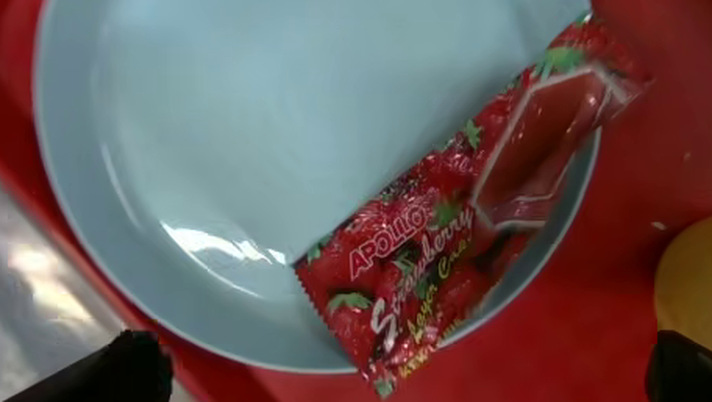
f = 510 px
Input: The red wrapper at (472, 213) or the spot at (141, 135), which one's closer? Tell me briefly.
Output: Looks like the red wrapper at (472, 213).
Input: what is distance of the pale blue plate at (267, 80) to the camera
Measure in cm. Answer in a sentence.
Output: I'd estimate 19.3 cm.
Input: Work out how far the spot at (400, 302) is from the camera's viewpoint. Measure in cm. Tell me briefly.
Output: About 17.5 cm.
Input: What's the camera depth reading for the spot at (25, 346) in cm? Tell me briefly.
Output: Around 20.4 cm.
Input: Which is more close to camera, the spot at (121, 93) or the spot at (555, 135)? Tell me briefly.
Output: Going with the spot at (555, 135).
